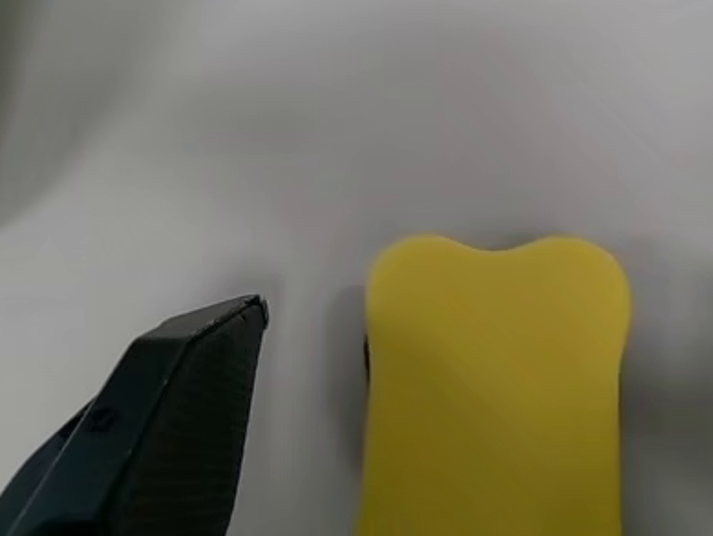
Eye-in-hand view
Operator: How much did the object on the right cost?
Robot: I can't tell its price from the photo.
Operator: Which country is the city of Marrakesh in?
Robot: Morocco
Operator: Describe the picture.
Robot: A yellow block with rounded corners and a notched top edge sits on a pale surface, with a dark gripper finger to its left.
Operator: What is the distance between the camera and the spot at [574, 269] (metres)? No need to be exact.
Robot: 0.10
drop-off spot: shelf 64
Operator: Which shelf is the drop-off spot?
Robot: The drop-off spot is shelf 64.
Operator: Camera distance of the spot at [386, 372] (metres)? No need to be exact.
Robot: 0.10
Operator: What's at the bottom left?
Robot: a dark gripper finger
